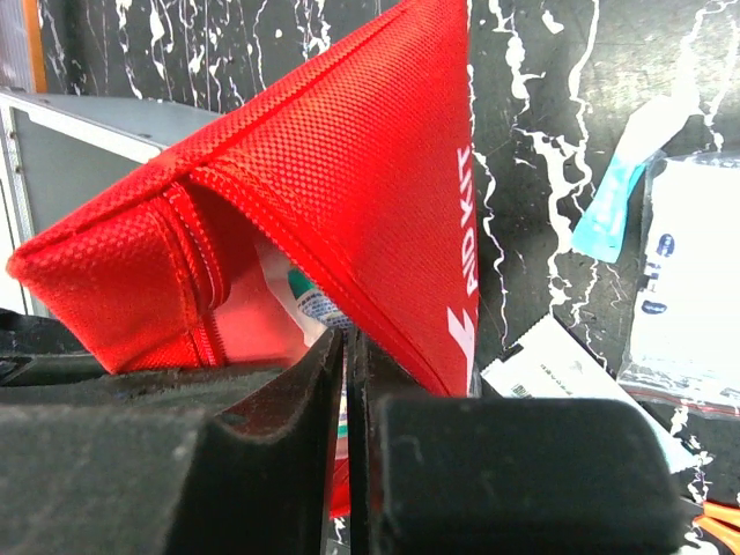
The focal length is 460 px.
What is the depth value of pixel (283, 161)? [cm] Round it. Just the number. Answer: 9
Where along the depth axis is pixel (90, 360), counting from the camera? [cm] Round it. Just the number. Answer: 13
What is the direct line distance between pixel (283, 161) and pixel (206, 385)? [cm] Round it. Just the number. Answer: 8
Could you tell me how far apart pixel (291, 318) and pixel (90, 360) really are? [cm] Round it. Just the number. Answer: 6
